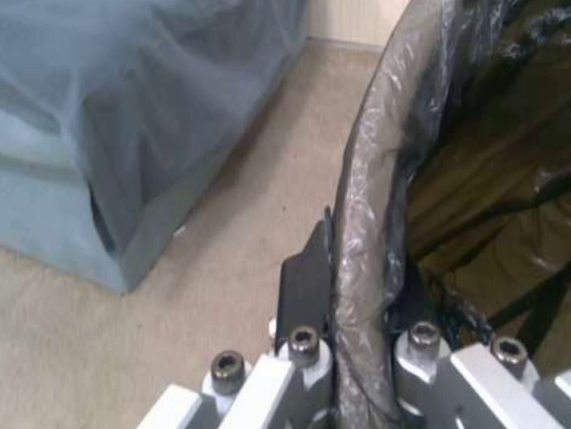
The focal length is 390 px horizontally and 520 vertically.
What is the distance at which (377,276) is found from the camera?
104 millimetres

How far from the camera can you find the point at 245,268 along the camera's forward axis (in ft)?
2.08

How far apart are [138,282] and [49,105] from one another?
0.26 meters

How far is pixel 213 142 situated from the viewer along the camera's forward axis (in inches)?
23.45

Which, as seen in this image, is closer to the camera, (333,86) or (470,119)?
(470,119)

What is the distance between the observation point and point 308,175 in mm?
766

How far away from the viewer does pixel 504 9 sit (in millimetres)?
137

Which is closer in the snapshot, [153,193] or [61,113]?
[61,113]

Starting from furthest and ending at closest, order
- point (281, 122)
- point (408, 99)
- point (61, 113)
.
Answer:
point (281, 122)
point (61, 113)
point (408, 99)

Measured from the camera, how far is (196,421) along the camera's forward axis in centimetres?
8.6

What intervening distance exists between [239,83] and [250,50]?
61mm

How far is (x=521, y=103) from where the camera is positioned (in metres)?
0.17

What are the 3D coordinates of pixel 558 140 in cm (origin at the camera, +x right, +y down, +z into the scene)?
(12.9, -2.6, 17.9)

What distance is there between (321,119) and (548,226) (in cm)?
71.2

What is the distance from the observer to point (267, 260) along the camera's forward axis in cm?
64.3

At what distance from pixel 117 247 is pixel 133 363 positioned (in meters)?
0.14

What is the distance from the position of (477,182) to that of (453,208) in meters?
0.01

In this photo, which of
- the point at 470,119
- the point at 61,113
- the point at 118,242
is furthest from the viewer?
the point at 118,242

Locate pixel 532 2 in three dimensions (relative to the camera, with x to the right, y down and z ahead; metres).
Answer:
(0.092, -0.060, 0.144)

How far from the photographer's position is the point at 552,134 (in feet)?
0.58

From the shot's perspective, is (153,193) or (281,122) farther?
(281,122)

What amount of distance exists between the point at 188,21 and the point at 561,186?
47.3cm

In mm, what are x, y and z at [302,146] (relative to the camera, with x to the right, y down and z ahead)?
(38, -104, 826)
